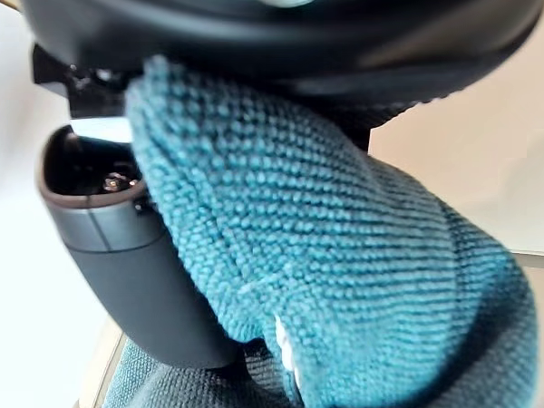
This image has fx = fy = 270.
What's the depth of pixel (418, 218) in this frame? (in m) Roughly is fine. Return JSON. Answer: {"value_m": 0.07}
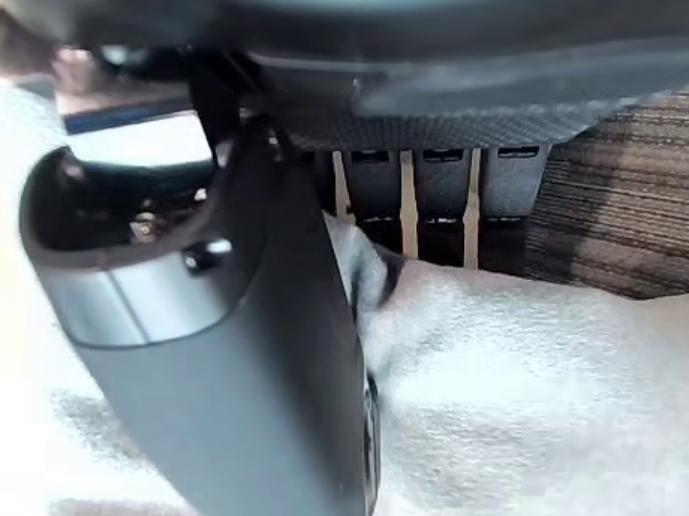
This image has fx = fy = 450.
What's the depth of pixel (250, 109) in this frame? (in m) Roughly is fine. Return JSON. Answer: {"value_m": 0.07}
